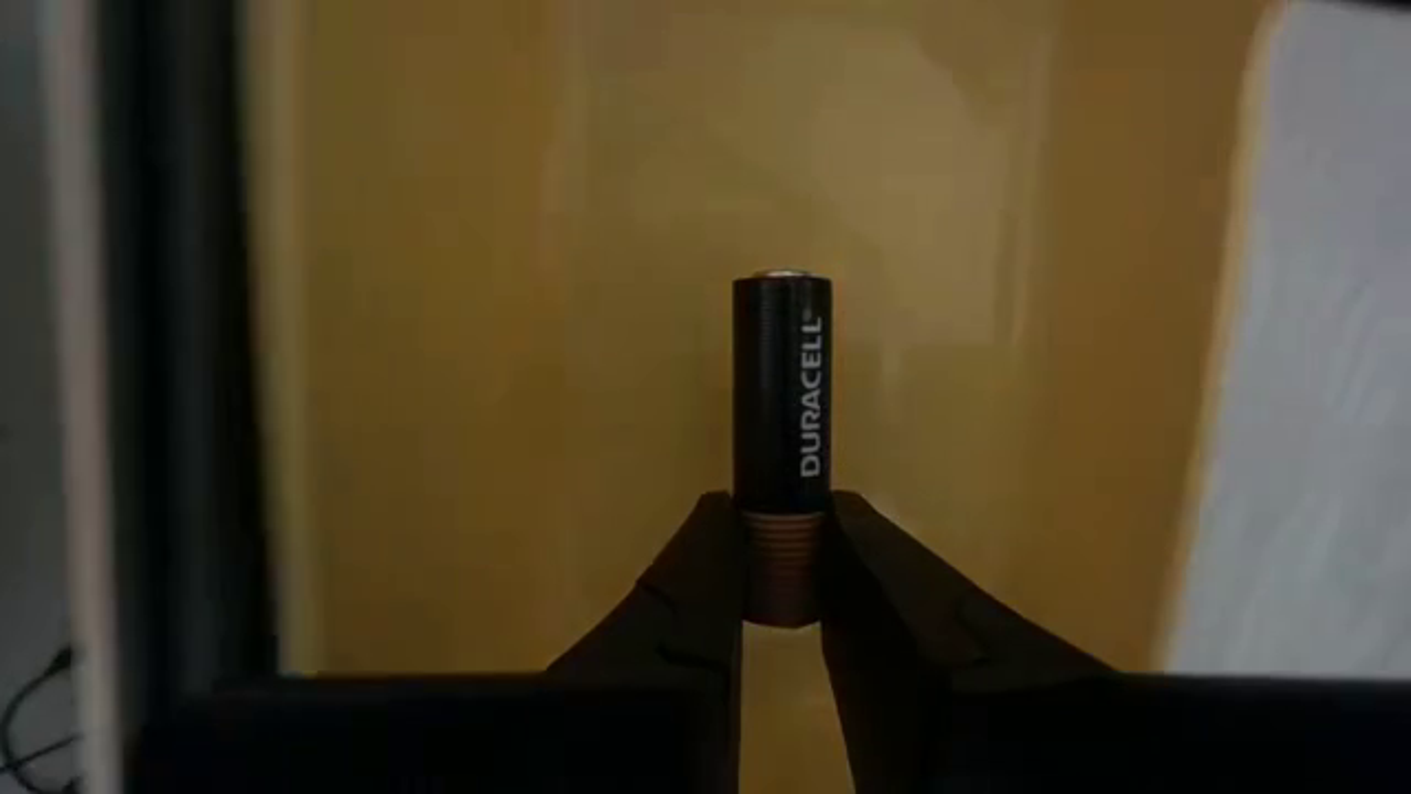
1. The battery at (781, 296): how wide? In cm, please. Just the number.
1.3
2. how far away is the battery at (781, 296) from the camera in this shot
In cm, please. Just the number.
9.1
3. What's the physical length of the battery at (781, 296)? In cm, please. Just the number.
4.6
